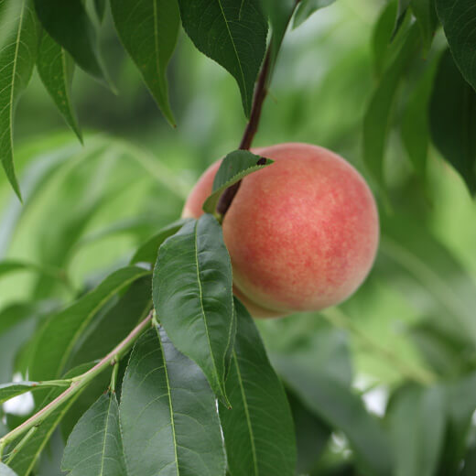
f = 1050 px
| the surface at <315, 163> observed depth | 42.6 cm |
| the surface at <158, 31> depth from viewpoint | 38.5 cm |
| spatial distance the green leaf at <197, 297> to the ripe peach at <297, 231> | 7.1 cm |
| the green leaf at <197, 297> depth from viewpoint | 36.1 cm |
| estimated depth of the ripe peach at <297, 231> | 41.4 cm |
